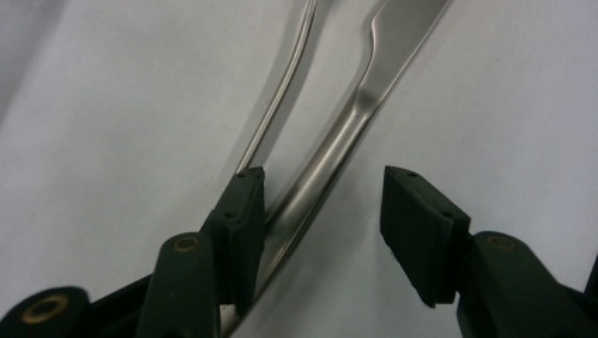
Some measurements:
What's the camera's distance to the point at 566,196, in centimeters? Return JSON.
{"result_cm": 12.2}
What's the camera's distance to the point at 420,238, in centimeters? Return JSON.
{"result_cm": 7.5}
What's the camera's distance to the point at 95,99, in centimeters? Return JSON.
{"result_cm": 11.4}
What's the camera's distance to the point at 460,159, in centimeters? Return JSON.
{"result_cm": 12.0}
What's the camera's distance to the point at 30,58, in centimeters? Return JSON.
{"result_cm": 11.4}
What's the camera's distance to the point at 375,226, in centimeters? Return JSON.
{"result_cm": 11.7}
